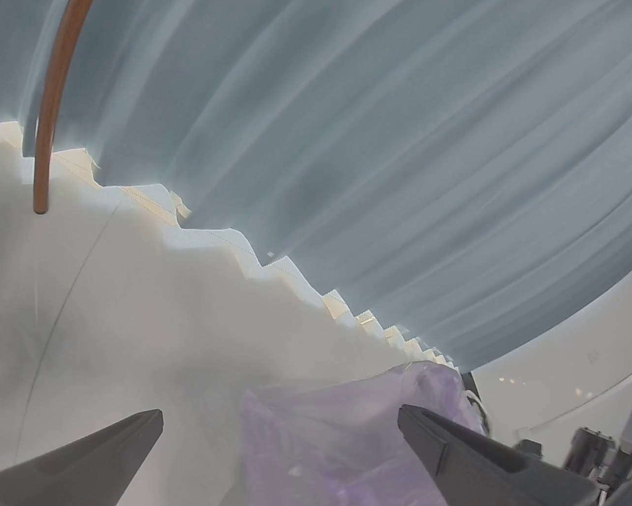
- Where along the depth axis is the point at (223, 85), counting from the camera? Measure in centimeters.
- Estimated at 41.6 cm.
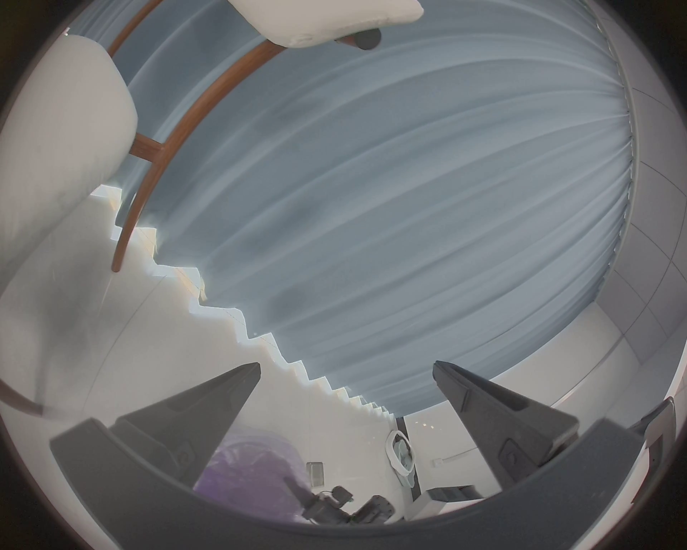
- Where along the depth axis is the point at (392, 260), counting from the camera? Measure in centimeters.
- Estimated at 52.2 cm.
